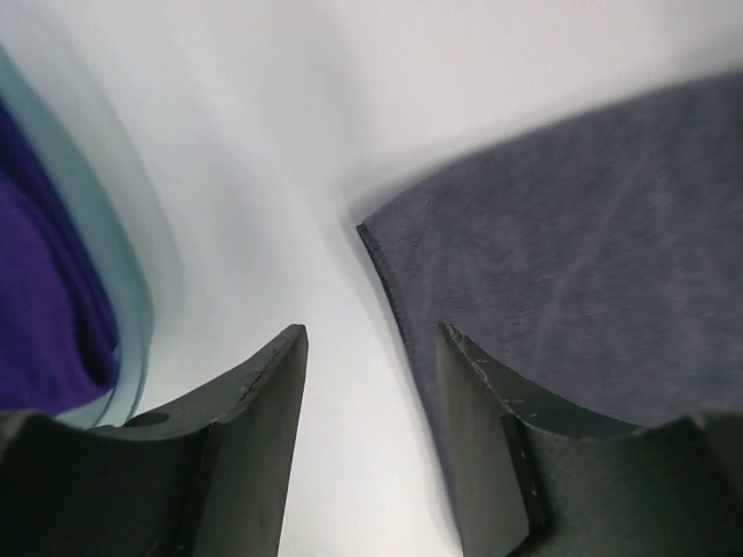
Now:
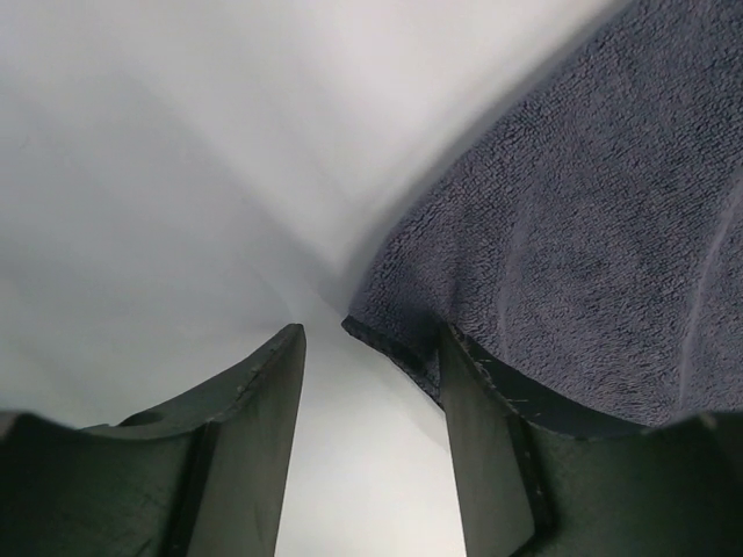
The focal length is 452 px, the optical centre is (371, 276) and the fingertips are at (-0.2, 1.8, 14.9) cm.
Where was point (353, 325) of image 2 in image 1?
[363, 230]
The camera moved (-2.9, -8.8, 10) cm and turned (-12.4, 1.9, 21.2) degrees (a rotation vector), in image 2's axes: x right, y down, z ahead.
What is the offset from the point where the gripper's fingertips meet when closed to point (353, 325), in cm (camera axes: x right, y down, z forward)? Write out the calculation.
Match in image 1: (363, 230)
Lens distortion: small
Corrected for the turn = (363, 230) rotated by (12.4, -1.9, -21.2) degrees = (312, 139)
Disparity in y = 139 - 325 = -186 px
Pixels from centre = 139 - 276 = -137 px
Depth = (focal length * move down - pixels from centre * move ahead) / disparity = (452 * (-8.8) - (-137) * 10) / (-186) = (-3977.6 - (-1370)) / (-186) = -2607.6 / (-186) = 14.0 cm
Right of the camera = (x - centre x) * depth / focal length = (353 - 371) * 14.0 / 452 = -0.6 cm
Down from the camera = (y - centre y) * depth / focal length = (325 - 276) * 14.0 / 452 = 1.5 cm
From the fingertips = (right, down, depth) - fingertips = (-0.6, 1.5, 14.0) - (-0.2, 1.8, 14.9) = (-0.4, -0.3, -0.9) cm
Would the fingertips close on that exact spot? yes
